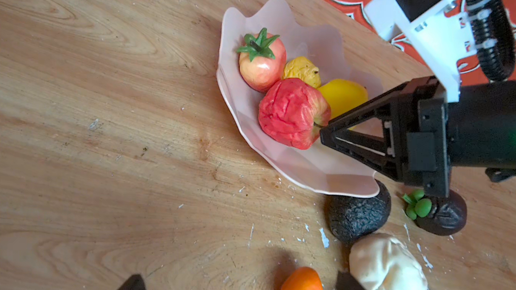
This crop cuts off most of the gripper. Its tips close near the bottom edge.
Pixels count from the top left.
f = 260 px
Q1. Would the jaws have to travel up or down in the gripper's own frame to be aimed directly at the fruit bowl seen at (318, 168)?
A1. down

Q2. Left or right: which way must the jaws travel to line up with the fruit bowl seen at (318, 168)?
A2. right

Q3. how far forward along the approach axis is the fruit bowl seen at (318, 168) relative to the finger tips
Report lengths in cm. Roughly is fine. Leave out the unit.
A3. 19

